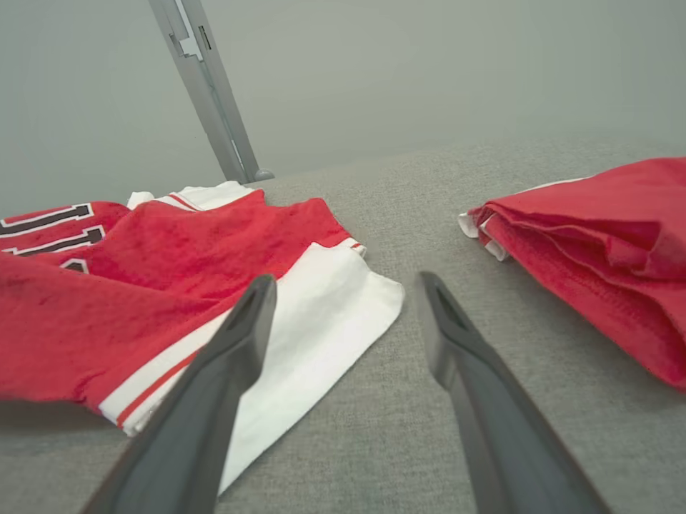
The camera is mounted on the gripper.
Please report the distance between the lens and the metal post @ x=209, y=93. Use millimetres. 610 mm
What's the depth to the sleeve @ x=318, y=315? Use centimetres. 18.8 cm
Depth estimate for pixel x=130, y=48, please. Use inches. 21.8 in
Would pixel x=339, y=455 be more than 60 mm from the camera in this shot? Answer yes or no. yes
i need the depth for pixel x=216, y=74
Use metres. 0.596 m
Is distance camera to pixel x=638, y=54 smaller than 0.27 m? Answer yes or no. no
